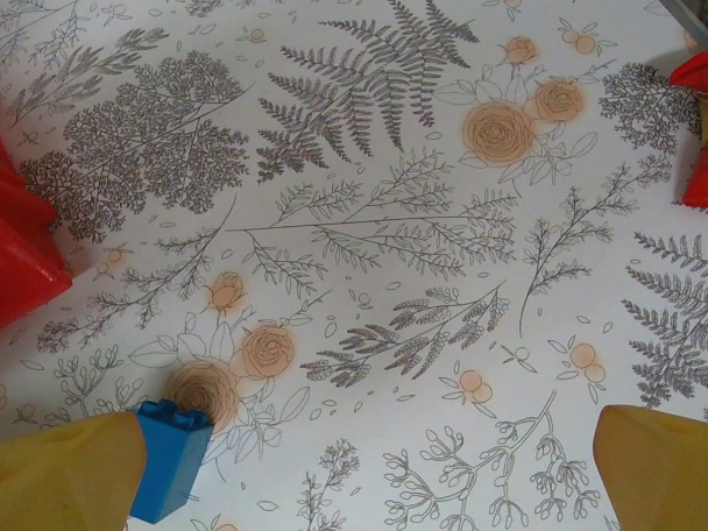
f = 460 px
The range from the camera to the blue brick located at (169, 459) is 20 cm.
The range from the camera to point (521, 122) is 26 cm.
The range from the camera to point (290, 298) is 24 cm.
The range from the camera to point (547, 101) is 26 cm.
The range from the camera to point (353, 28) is 28 cm.
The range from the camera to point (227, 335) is 24 cm.
